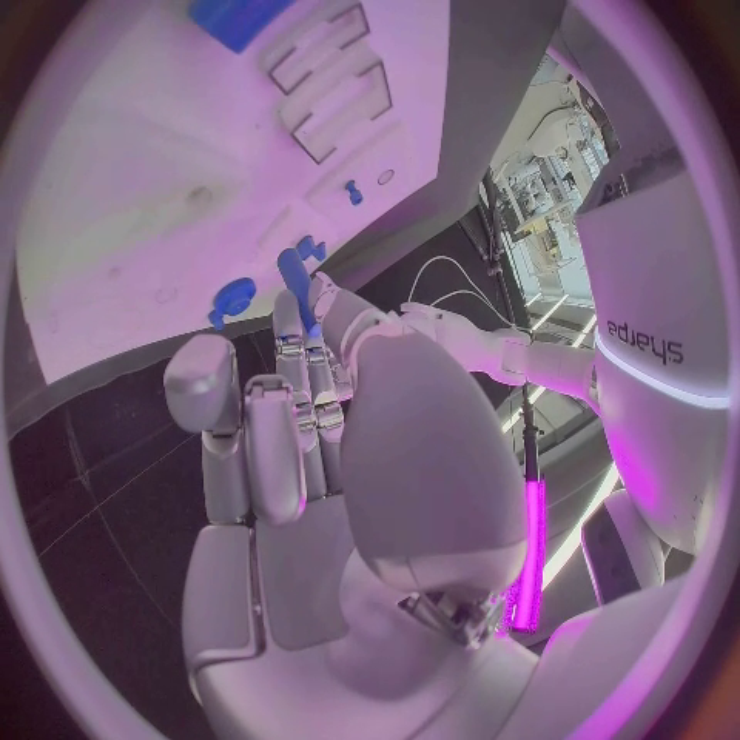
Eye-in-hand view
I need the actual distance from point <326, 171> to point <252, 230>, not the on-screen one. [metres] 0.087
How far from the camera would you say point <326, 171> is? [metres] 0.161
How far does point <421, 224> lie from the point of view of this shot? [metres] 0.470
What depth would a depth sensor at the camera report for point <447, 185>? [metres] 0.325
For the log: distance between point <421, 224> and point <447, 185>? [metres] 0.146
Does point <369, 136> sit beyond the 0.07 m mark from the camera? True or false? True
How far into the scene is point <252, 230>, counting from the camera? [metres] 0.176
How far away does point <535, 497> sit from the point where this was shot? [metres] 0.457
